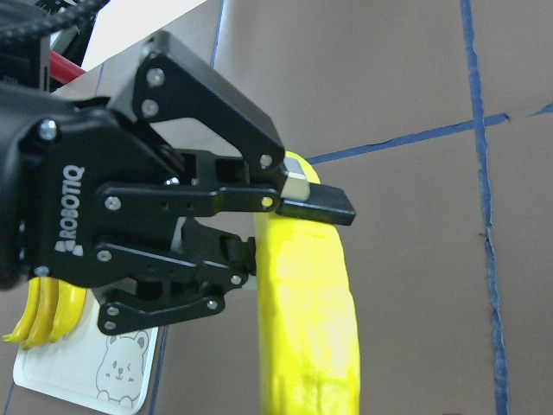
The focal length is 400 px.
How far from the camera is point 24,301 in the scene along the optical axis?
802 mm

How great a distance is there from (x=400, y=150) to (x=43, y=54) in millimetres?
339

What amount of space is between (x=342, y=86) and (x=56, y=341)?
61.7cm

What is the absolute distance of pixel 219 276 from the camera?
0.171 metres

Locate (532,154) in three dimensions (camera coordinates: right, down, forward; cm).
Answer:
(21.7, -4.4, 33.9)

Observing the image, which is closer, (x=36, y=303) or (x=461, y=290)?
(x=461, y=290)

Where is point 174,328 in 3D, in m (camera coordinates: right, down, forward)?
(-0.136, 0.160, 0.526)

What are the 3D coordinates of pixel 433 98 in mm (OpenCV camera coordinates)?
(161, -111, 412)

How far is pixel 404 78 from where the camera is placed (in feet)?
1.448

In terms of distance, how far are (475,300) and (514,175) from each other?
0.112 meters

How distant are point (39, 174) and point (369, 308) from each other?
0.316 meters

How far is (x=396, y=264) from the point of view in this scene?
0.378m

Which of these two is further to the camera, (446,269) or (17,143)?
(446,269)

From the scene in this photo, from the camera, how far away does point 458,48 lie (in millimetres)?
414

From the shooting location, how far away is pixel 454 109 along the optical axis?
39.5 centimetres

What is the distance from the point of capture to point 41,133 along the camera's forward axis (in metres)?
0.127

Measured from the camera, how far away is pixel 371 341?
1.205ft

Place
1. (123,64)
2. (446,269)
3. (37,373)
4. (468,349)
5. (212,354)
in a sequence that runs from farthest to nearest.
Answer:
(123,64) → (37,373) → (212,354) → (446,269) → (468,349)

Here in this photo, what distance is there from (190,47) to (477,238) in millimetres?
614

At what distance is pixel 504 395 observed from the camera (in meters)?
0.296

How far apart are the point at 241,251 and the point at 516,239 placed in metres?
0.256

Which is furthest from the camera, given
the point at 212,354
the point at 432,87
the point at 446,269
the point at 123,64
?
the point at 123,64

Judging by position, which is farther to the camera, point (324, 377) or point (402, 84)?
point (402, 84)
